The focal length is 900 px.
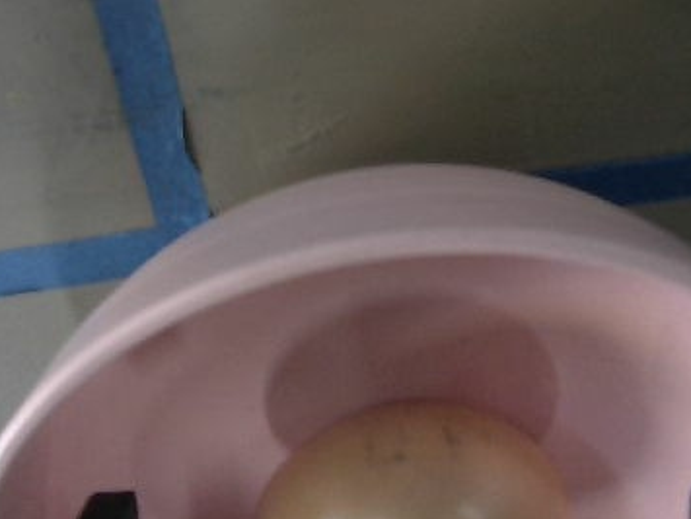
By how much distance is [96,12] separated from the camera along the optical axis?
0.460 ft

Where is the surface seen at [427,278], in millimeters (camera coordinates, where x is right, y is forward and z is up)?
(14, 158, -3)

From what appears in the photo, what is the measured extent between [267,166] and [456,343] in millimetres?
48

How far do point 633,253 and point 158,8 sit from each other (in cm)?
8.2

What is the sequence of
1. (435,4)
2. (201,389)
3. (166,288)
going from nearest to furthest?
(166,288) < (435,4) < (201,389)

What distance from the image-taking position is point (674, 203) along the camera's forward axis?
16.7 cm

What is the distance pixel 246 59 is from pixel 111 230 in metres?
0.04

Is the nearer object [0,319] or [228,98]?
[228,98]

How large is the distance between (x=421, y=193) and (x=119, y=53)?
0.06 metres

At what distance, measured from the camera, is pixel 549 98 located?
6.03 inches

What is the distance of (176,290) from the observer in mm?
104

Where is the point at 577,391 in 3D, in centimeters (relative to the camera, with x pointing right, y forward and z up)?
(4.4, 17.3, -2.5)

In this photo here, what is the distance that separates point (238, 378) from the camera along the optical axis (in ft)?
0.54

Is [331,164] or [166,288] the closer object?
[166,288]

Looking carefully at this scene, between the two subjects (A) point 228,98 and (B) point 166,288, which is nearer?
(B) point 166,288

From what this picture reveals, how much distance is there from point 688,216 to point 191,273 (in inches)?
4.06

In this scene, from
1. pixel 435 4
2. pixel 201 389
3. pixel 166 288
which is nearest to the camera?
pixel 166 288

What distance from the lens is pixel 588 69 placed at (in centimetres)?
15.1

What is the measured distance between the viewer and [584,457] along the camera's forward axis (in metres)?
0.18

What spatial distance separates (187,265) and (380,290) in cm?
5.5

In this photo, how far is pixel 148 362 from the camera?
153 mm

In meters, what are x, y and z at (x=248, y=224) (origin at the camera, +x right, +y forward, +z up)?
(-0.012, 0.115, 0.005)

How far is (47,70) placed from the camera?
14.5 centimetres
